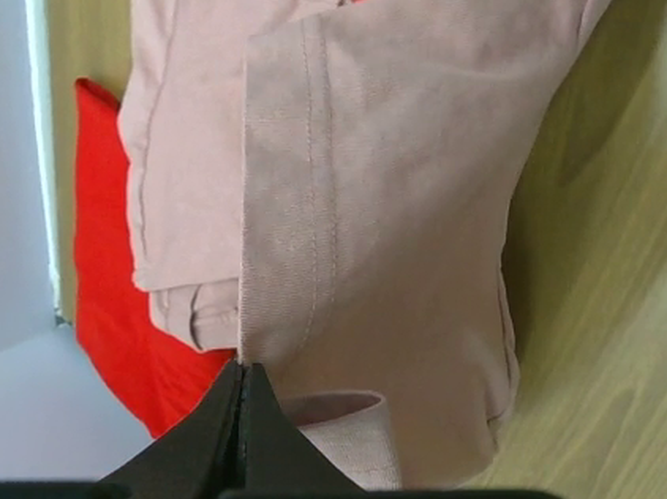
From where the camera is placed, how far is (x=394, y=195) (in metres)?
0.198

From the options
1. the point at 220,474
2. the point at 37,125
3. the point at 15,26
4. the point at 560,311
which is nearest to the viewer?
the point at 220,474

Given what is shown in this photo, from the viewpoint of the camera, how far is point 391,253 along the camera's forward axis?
199mm

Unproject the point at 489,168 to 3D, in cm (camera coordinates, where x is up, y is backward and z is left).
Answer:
(2.8, -22.9, -5.5)

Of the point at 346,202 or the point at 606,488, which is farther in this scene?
the point at 606,488

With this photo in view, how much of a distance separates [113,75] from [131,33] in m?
0.044

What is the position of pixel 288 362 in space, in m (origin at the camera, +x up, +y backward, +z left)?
(-0.032, -0.172, 0.013)

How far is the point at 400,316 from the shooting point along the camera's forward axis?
0.712 feet

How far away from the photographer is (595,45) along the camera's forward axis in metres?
0.281

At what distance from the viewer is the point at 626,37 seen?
273 millimetres

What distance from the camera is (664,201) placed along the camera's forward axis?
28.2 centimetres

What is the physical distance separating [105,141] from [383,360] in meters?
0.355

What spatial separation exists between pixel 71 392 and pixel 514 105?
1.960 ft

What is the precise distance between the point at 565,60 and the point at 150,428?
45.4cm

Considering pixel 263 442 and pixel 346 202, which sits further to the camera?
pixel 346 202

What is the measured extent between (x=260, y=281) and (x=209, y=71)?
0.890ft

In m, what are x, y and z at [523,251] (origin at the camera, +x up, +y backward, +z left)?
(-0.002, -0.327, -0.096)

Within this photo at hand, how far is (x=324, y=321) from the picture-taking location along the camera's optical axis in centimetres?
17.9

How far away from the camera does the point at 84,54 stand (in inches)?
20.19

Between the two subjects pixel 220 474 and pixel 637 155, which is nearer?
pixel 220 474

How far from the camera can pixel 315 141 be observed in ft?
0.627

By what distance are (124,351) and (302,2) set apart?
354 millimetres

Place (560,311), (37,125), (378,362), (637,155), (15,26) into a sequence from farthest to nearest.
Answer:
(37,125)
(15,26)
(560,311)
(637,155)
(378,362)
